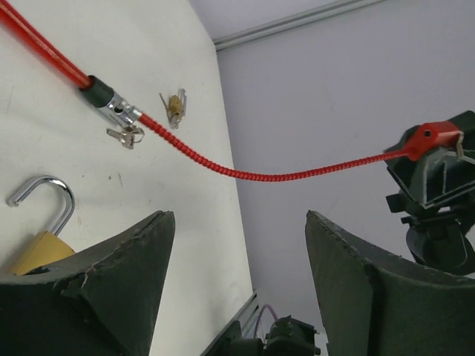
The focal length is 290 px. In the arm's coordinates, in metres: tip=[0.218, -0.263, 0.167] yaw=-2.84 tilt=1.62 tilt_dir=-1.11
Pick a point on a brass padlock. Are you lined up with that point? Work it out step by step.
Brass padlock: at (47, 248)
Spot straight below the gripper: (5, 259)
Error right in the image: about 0.010 m
Error up in the image: about 0.013 m
Image right, in the arm's axes = (cos(yaw), sin(yaw)) = (cos(-2.84), sin(-2.84)) = (-0.955, -0.297)
Image up, in the arm's axes = (-sin(yaw), cos(yaw)) = (0.297, -0.955)
Move = error right * image right + error up * image up = 0.010 * (-0.955, -0.297) + 0.013 * (0.297, -0.955) = (-0.006, -0.015) m
Target = tip + move = (0.218, -0.263) + (-0.006, -0.015) = (0.212, -0.278) m
Distance to move = sqrt((-0.006)^2 + (-0.015)^2) = 0.016 m
Lined up (within 0.02 m)? 0.016 < 0.02, so yes
